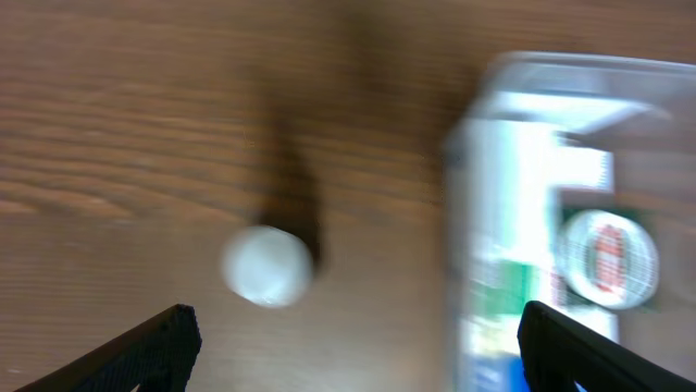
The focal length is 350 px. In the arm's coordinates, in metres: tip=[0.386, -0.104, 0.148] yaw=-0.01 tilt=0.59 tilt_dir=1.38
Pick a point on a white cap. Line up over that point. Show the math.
White cap: at (266, 259)
Spot straight below the gripper: (321, 271)
Error right in the picture ≈ -0.027 m
Error up in the picture ≈ 0.014 m
Picture right, in the arm's axes = (cos(yaw), sin(yaw)) = (cos(-0.01), sin(-0.01)) = (1.000, -0.010)
Picture up, in the arm's axes = (-sin(yaw), cos(yaw)) = (0.010, 1.000)
Move = error right × picture right + error up × picture up = -0.027 × (1.000, -0.010) + 0.014 × (0.010, 1.000) = (-0.027, 0.014) m
Goal = tip + move = (0.386, -0.104) + (-0.027, 0.014) = (0.359, -0.090) m
Length of the move = √((-0.027)² + 0.014²) = 0.030 m
Already lined up (within 0.02 m)? 0.030 ≥ 0.02, so no
